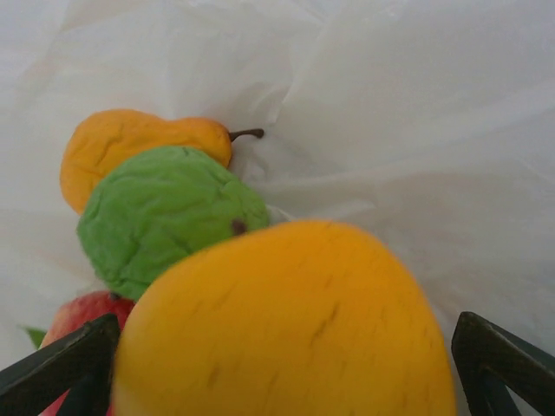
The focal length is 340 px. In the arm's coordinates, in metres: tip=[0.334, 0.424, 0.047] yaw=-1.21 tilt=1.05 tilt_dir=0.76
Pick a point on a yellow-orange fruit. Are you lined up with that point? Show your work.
Yellow-orange fruit: at (286, 329)
Going straight down, the gripper lands at: (288, 332)
Error right in the picture ≈ 0.014 m
Error up in the picture ≈ -0.003 m
Picture right, in the arm's axes = (cos(yaw), sin(yaw)) = (cos(-1.21), sin(-1.21)) = (0.353, -0.936)
Picture up, in the arm's axes = (-sin(yaw), cos(yaw)) = (0.936, 0.353)
Move = error right × picture right + error up × picture up = 0.014 × (0.353, -0.936) + (-0.003) × (0.936, 0.353) = (0.002, -0.014) m
New position = tip + move = (0.334, 0.424) + (0.002, -0.014) = (0.336, 0.410) m
Length of the move = √(0.002² + (-0.014)²) = 0.014 m
Lined up (within 0.02 m)? 0.014 < 0.02, so yes
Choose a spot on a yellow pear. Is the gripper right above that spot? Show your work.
Yellow pear: at (131, 147)
Going straight down, the gripper lands at: (288, 332)
Error right in the picture ≈ -0.058 m
Error up in the picture ≈ 0.071 m
Picture right, in the arm's axes = (cos(yaw), sin(yaw)) = (cos(-1.21), sin(-1.21)) = (0.353, -0.936)
Picture up, in the arm's axes = (-sin(yaw), cos(yaw)) = (0.936, 0.353)
Move = error right × picture right + error up × picture up = -0.058 × (0.353, -0.936) + 0.071 × (0.936, 0.353) = (0.046, 0.079) m
New position = tip + move = (0.334, 0.424) + (0.046, 0.079) = (0.380, 0.503) m
Length of the move = √(0.046² + 0.079²) = 0.091 m
Lined up (within 0.02 m)? 0.091 ≥ 0.02, so no
